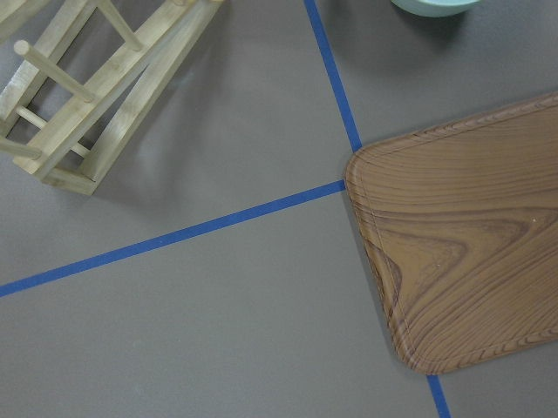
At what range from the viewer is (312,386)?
0.371 metres

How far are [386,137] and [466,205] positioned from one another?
9.6cm

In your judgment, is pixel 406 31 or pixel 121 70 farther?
pixel 406 31

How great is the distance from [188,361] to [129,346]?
0.057 m

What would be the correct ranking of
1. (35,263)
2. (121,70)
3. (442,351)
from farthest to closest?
(35,263) > (442,351) > (121,70)

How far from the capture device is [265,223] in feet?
1.257

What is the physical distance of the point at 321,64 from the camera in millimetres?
392

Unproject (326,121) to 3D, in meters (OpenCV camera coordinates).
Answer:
(0.045, -0.086, 0.388)

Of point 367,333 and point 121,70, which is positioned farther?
point 367,333

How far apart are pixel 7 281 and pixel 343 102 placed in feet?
1.194

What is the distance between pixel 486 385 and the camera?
368 mm

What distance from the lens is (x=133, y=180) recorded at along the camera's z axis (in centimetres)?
38.8

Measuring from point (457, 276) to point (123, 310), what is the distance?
308mm

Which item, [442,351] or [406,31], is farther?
[406,31]

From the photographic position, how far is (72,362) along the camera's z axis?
378 mm

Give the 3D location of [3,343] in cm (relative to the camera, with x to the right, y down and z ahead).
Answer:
(-26.1, 12.5, 38.1)

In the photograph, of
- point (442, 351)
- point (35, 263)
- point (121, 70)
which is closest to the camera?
point (121, 70)

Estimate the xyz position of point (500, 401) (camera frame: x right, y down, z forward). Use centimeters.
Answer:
(20.0, 17.3, 36.7)

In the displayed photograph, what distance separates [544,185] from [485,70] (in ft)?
0.399

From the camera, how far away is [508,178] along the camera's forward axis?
37.0 cm

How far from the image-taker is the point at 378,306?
14.76 inches

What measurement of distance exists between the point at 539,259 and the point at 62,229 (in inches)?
17.43

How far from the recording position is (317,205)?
15.08 inches
